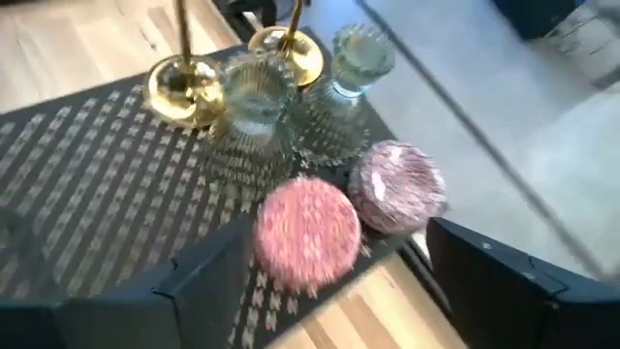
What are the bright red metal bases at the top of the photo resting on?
The metal bases are gold rather than red, and they rest on a dark patterned surface.
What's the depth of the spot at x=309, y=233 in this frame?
7.0 inches
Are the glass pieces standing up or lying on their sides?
The glass pieces are standing upright.
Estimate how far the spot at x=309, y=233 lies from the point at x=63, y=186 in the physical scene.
6.2 inches
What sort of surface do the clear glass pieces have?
The glass pieces have a ribbed surface.
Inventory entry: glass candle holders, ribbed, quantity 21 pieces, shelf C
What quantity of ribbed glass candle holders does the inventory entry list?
21 pieces
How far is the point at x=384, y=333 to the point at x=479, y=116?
68.1 inches
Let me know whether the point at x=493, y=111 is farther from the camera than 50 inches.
yes
